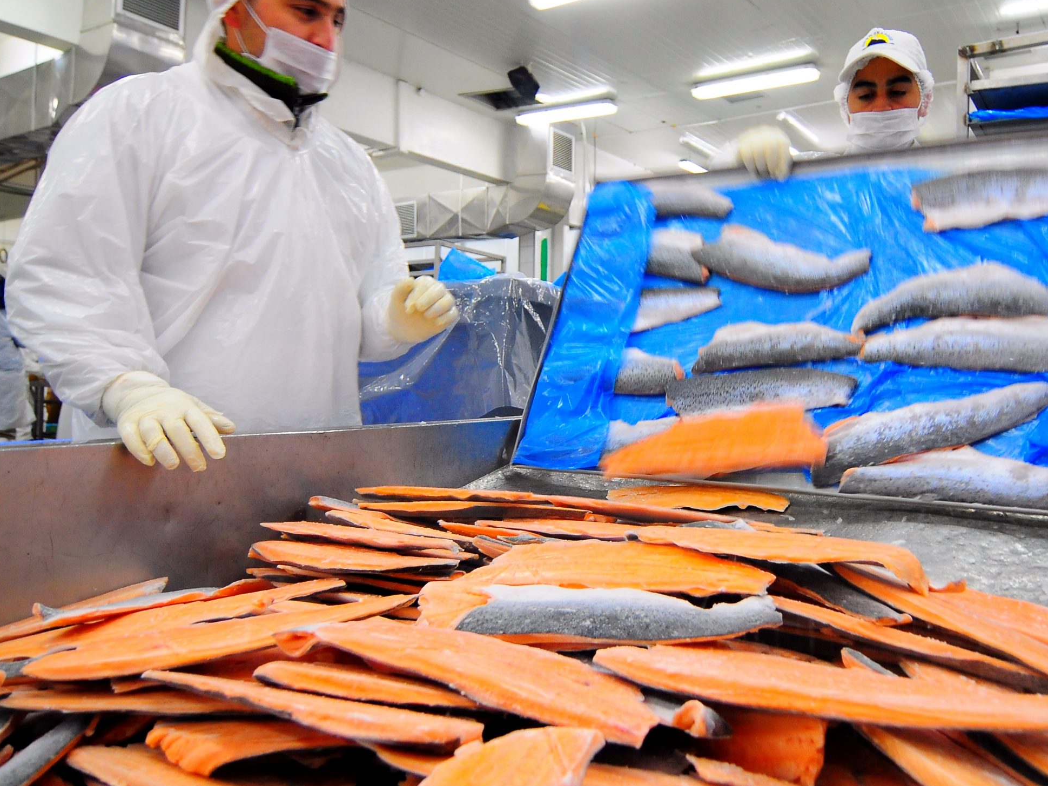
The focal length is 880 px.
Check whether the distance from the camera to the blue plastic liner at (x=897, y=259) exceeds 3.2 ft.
yes
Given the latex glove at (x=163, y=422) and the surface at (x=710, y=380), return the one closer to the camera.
the latex glove at (x=163, y=422)
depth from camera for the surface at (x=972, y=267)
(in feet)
4.6 ft
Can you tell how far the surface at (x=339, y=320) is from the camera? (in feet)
6.5 ft
